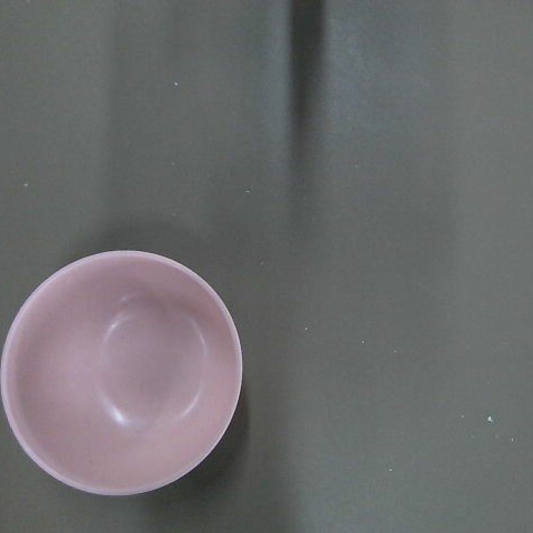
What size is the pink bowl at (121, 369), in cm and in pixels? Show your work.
Real size ~ 13.5 cm
Opposite edges: (121, 251), (121, 494)
Apparent size = 494 - 251 = 243 px
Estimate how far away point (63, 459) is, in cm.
29.3
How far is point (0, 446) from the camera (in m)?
0.34
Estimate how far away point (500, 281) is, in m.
0.35
